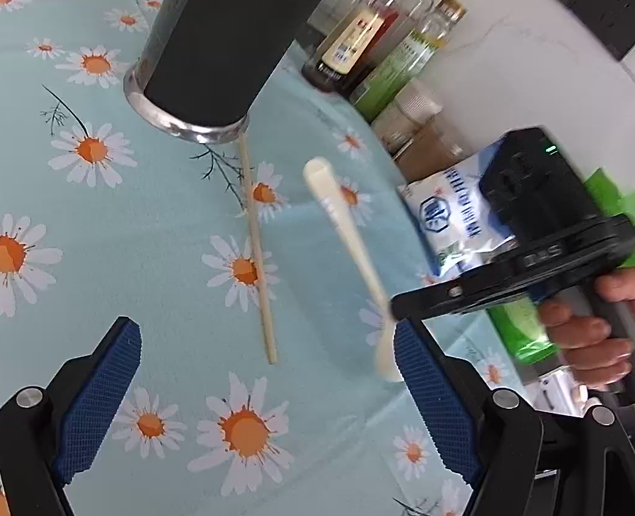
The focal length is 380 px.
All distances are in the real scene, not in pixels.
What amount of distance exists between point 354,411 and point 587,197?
20.8cm

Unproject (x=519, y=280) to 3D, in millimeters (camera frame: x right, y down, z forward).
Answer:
(112, 14, 188)

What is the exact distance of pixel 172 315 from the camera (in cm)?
20.0

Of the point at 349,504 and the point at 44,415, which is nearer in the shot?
the point at 44,415

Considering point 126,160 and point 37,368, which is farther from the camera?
point 126,160

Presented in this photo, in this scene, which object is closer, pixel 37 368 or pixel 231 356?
pixel 37 368

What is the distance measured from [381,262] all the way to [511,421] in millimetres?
272

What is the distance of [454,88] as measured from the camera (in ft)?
1.452

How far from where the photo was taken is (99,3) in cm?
29.8

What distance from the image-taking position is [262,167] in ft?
1.026

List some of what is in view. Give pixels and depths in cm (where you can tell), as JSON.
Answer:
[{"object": "black utensil holder", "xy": [230, 34], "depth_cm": 21.5}, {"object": "spoon", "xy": [346, 235]}, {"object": "daisy tablecloth", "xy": [53, 191], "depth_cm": 18.5}, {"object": "single wooden chopstick", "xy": [256, 248], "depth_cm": 25.9}, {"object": "white packet", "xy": [458, 211], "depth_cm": 39.5}]

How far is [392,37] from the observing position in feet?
1.417

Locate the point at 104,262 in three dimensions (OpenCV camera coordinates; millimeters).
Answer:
(-118, 5, 188)

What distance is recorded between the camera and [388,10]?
1.264ft

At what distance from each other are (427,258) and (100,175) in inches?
12.64

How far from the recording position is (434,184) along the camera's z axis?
0.400m

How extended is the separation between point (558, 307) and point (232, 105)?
0.282 metres

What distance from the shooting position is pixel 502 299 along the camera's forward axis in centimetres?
22.5
